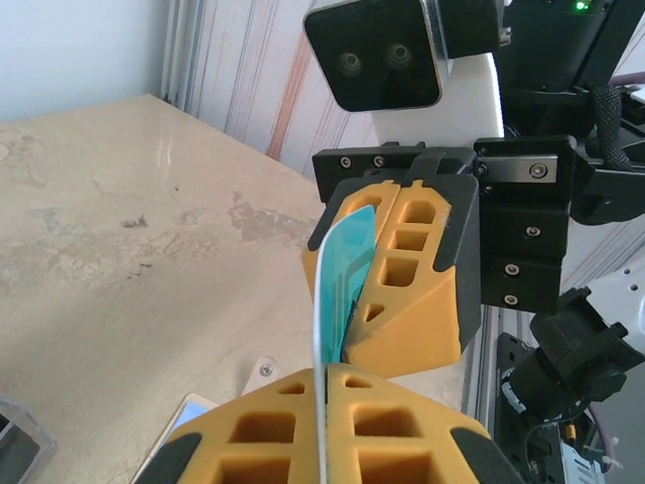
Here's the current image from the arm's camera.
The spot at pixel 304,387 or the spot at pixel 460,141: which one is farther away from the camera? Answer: the spot at pixel 460,141
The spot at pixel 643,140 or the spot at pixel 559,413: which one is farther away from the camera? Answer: the spot at pixel 559,413
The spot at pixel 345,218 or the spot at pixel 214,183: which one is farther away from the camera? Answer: the spot at pixel 214,183
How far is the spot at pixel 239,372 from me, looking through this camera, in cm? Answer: 36.9 cm
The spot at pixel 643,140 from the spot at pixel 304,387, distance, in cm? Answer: 23.5 cm
